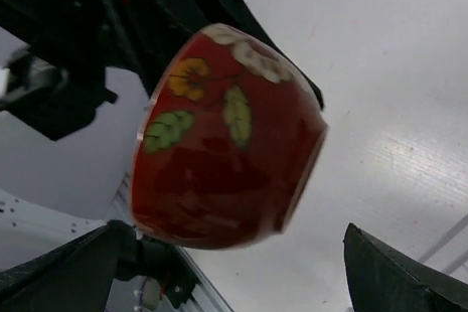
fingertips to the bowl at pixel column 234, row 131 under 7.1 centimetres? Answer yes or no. Yes.
